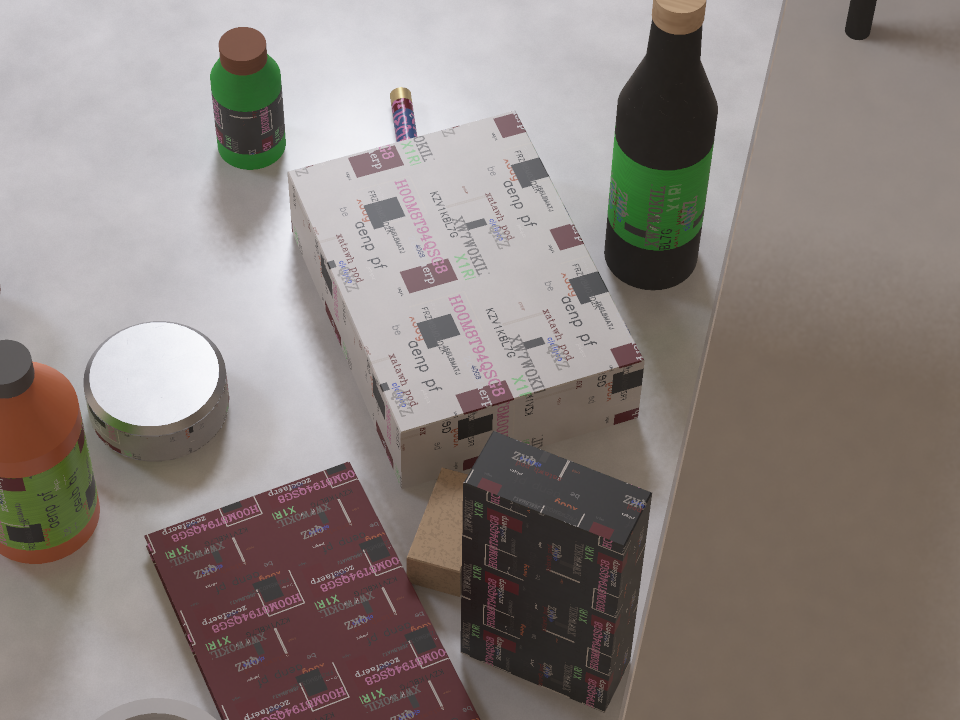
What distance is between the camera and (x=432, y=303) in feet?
4.656

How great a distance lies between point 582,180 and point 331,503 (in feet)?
0.998

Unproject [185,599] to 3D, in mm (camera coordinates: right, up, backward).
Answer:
(-167, -136, -1350)

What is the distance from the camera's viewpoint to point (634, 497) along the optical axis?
1202 millimetres

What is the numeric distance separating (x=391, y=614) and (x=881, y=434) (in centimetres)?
104.5

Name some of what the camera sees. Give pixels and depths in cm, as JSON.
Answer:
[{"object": "box", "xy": [463, 296], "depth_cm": 142.3}]

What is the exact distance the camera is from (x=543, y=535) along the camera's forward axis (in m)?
1.209

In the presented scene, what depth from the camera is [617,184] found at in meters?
1.447

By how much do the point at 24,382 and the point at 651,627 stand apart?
0.999m

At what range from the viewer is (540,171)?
4.865ft

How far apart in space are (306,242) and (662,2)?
0.291 metres

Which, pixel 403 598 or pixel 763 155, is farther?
pixel 763 155

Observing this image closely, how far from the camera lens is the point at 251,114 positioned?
1516 millimetres

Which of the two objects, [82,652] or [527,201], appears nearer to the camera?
[82,652]

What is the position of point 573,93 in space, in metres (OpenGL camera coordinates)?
(0.063, 0.180, -1.603)

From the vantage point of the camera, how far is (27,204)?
1.538 meters

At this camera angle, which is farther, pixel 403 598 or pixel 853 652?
pixel 853 652

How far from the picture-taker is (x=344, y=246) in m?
1.444
